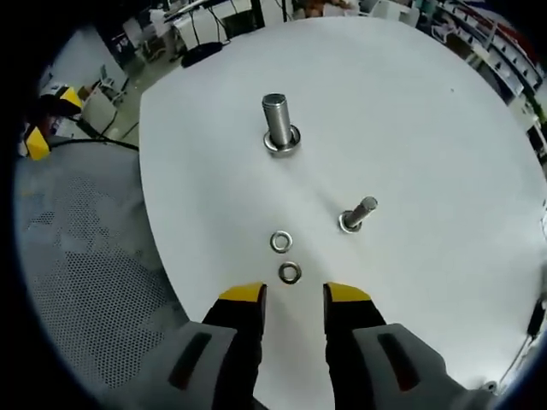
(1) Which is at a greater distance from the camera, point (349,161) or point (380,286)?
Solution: It's point (349,161).
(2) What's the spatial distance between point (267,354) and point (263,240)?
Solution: Approximately 11.2 centimeters.
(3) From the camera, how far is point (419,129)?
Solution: The depth is 17.9 centimeters.
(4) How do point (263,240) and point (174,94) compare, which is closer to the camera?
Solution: The nearer one is point (263,240).
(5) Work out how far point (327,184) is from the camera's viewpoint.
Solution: Estimated at 16.8 centimeters.
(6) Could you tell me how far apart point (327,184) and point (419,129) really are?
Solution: Straight line: 16.5 centimeters.
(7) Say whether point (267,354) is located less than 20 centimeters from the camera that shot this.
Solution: Yep
